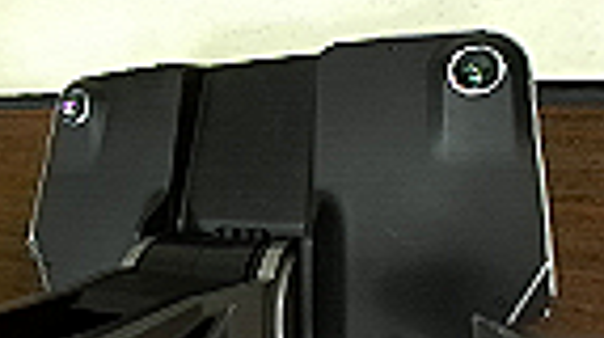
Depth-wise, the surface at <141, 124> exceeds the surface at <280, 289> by 17.7 cm.
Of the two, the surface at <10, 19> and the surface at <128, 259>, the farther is the surface at <10, 19>.
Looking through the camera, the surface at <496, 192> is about 38.8 cm away.
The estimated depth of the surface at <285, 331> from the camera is 35.1 cm.
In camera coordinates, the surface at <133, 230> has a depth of 48.7 cm.
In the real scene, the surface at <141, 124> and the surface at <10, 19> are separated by 80.2 cm, point to point.
